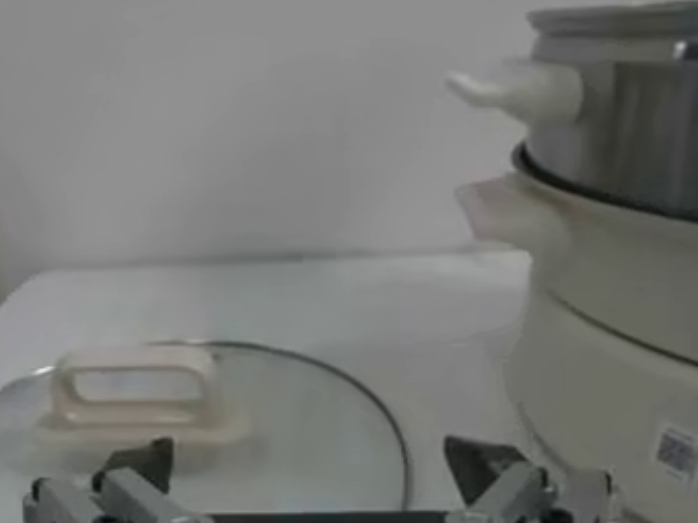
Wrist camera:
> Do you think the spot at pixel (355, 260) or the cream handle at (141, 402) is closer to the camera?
The cream handle at (141, 402)
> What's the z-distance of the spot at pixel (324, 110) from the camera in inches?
Roughly 24.7in
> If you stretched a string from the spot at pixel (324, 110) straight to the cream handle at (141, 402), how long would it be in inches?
Roughly 14.3in
